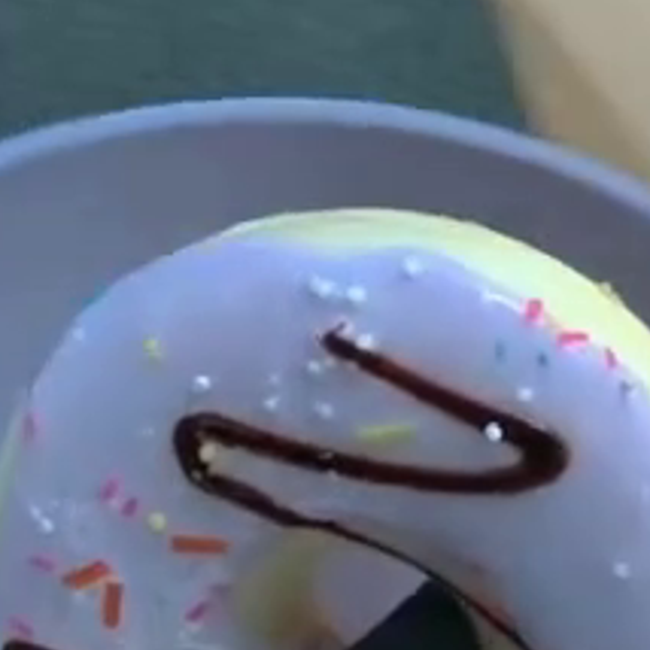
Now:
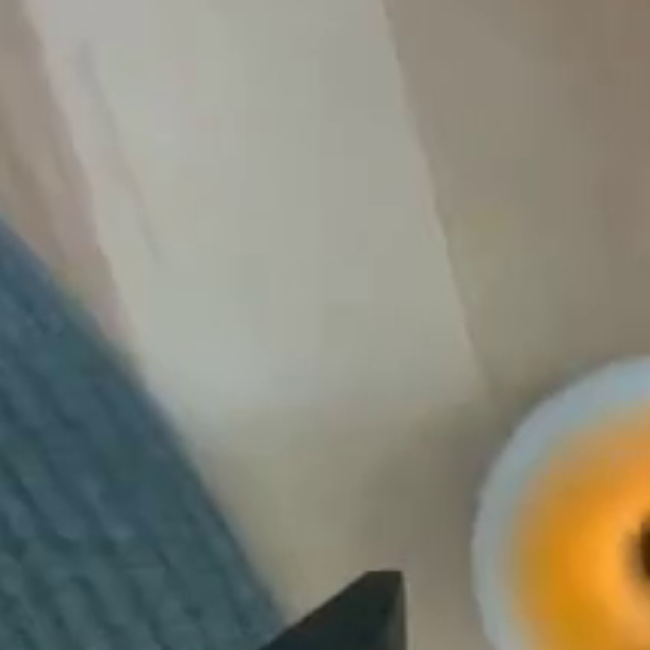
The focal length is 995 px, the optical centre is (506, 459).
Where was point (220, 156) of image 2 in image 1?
out of view
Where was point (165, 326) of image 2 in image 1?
out of view
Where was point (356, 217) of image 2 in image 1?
out of view
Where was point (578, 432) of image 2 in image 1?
out of view
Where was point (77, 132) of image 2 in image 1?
out of view
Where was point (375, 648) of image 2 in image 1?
on the gripper
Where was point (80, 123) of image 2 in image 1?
out of view
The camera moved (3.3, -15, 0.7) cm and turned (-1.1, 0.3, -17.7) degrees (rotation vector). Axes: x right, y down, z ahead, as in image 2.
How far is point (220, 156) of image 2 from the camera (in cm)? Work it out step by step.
Same point in image 1: out of view, so can't triangulate
Estimated depth: about 13.0 cm
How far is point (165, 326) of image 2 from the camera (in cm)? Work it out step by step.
Same point in image 1: out of view, so can't triangulate
Estimated depth: about 13.1 cm
